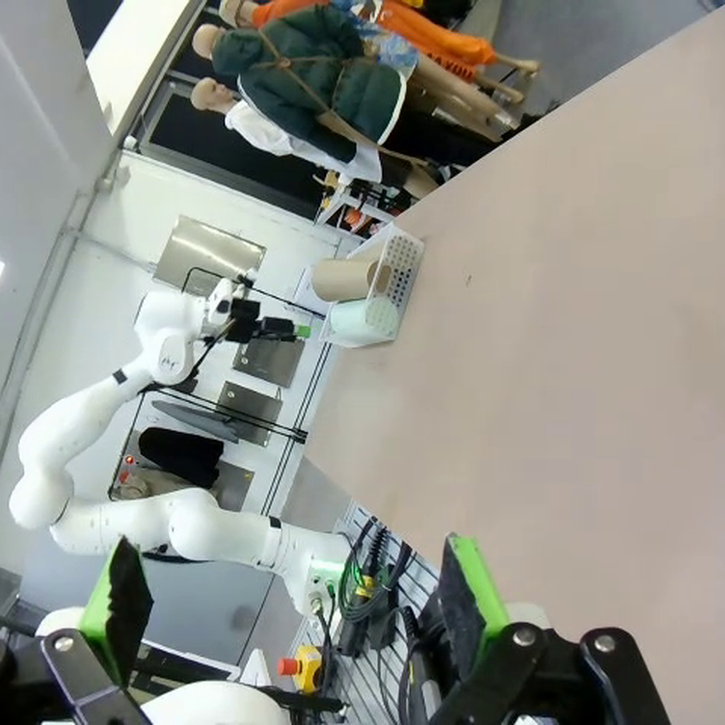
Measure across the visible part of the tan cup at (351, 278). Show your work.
Real span ≈ 7.2 cm
Edge pixels: (351, 260), (351, 299)
Span in the image = 299 - 260 = 39 px
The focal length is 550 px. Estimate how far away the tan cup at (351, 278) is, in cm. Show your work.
Distance = focal length × real span / span in the image = 550 × 7.2 / 39 = 101.5 cm
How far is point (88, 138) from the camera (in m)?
3.601
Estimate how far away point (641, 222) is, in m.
0.399
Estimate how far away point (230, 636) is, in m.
4.035
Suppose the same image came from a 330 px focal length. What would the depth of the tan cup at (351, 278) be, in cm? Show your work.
Distance = focal length × real span / span in the image = 330 × 7.2 / 39 = 60.9 cm
